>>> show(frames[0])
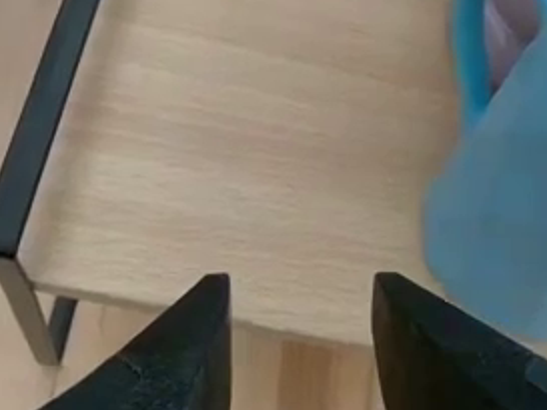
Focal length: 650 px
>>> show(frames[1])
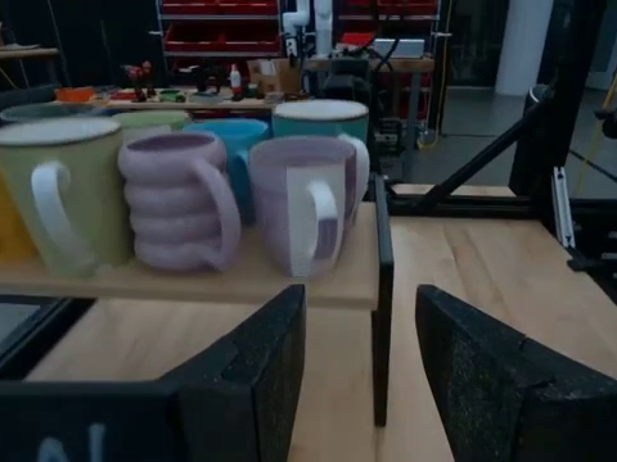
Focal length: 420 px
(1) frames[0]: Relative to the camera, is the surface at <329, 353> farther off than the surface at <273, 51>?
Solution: Yes
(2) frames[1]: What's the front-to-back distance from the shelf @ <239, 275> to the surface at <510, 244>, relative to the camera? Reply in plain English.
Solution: The surface at <510, 244> is farther from the camera than the shelf @ <239, 275> by 13.5 inches.
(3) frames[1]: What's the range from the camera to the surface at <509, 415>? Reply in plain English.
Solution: Along the camera's viewing axis, the surface at <509, 415> is 2.5 inches out.
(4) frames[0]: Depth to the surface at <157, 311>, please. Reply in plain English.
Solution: Along the camera's viewing axis, the surface at <157, 311> is 8.2 inches out.
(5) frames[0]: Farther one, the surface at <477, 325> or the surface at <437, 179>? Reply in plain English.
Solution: Between the surface at <477, 325> and the surface at <437, 179>, the one lying at greater depth is the surface at <437, 179>.
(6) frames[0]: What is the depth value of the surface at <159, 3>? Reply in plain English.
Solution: The surface at <159, 3> is at a depth of 9.7 inches.
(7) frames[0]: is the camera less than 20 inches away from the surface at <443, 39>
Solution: Yes
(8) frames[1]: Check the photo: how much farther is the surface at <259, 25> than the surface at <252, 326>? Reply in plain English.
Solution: From the viewpoint, the surface at <259, 25> is farther than the surface at <252, 326> by approximately 167.3 inches.
